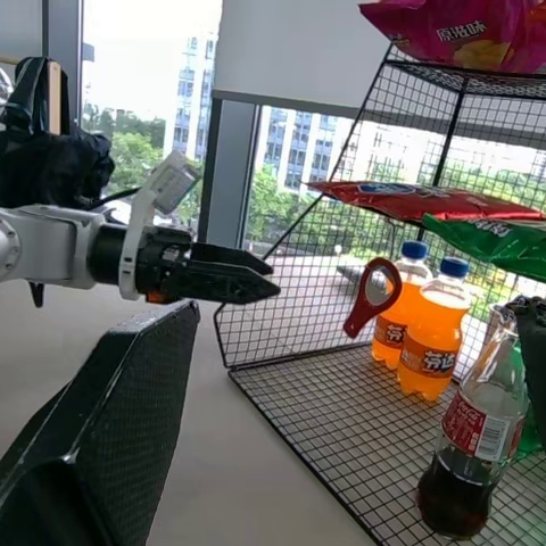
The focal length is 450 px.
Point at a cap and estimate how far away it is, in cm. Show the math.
Position in the image: (452, 266)
Opposite edges: (440, 263), (468, 270)
Size in the image = √((468 − 440)² + (270 − 263)²) = 29 px
Real size ≈ 2.8 cm
Depth = focal length × real size ÷ size in the image = 450 × 2.8 ÷ 29 = 43.4 cm
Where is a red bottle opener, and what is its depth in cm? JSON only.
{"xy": [377, 298], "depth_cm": 42.1}
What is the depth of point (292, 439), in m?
0.393
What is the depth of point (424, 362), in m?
0.463
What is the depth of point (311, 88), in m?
1.144
